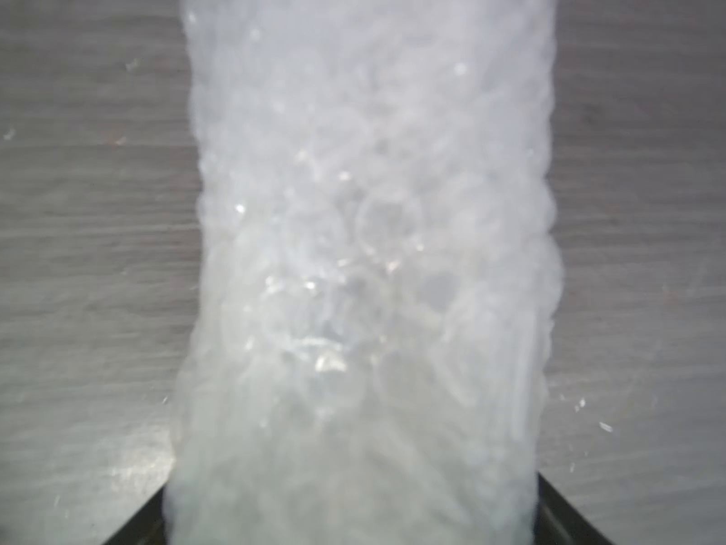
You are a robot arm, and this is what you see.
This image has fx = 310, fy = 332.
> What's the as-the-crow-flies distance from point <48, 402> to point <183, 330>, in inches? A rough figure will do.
2 inches.
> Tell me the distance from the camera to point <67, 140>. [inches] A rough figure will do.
4 inches.
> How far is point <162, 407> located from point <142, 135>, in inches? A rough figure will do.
3 inches.
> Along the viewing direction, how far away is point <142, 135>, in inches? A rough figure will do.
4 inches.
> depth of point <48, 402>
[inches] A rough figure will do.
4 inches.
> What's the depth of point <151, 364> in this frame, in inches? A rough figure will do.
4 inches.
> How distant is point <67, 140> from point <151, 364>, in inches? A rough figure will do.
3 inches.
